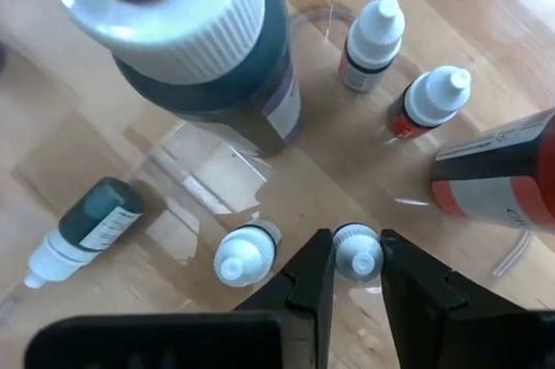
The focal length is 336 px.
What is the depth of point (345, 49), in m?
0.124
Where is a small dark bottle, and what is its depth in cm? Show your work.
Location: (80, 228)
Opposite edges: (61, 218), (97, 254)
Size in pixels = sqrt((97 - 61)^2 + (254 - 218)^2) = 51 px
Actual size: about 1.8 cm
Depth = focal length * actual size / size in pixels = 336 * 1.8 / 51 = 11.9 cm
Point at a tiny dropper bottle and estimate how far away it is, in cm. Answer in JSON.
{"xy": [358, 252], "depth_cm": 9.7}
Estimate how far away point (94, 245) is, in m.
0.124
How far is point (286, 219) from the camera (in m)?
0.147
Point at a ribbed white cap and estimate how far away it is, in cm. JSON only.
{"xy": [203, 56], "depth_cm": 5.1}
